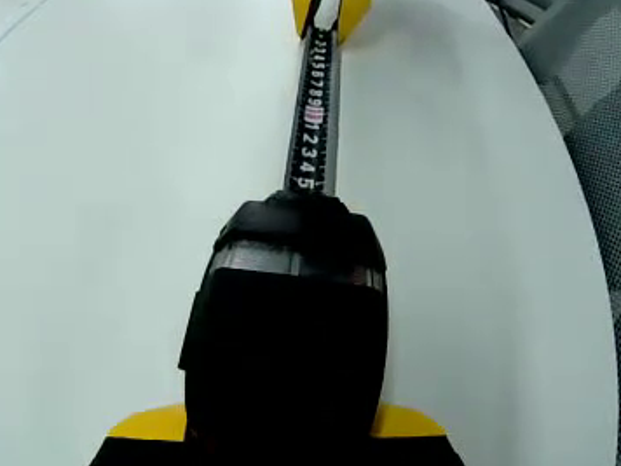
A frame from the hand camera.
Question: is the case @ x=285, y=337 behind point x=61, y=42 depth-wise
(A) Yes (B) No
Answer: B

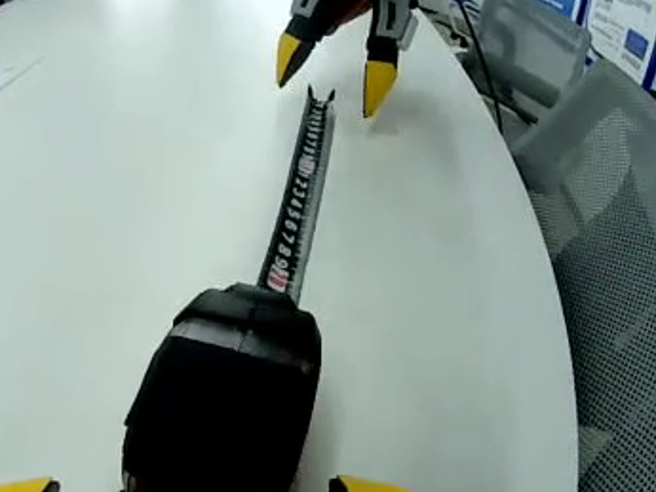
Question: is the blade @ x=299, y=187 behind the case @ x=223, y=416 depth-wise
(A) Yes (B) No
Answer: A

